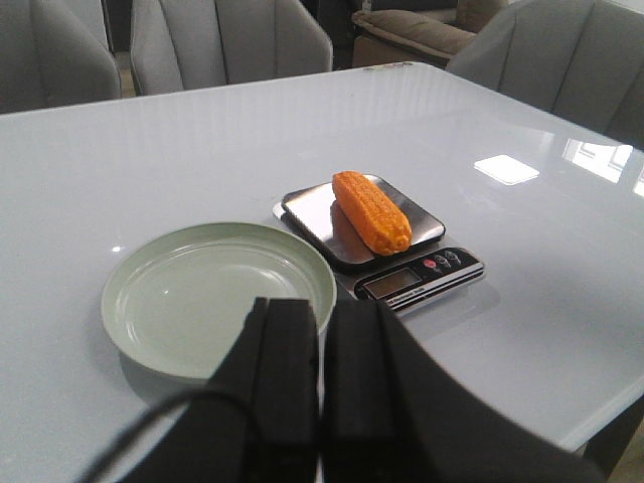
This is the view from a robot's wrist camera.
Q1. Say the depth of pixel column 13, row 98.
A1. 100.1 centimetres.

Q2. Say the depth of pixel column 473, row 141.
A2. 80.7 centimetres.

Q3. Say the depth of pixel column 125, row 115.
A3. 81.2 centimetres.

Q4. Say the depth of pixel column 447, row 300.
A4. 48.5 centimetres.

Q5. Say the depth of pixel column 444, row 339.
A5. 44.1 centimetres.

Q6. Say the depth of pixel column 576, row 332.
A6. 46.0 centimetres.

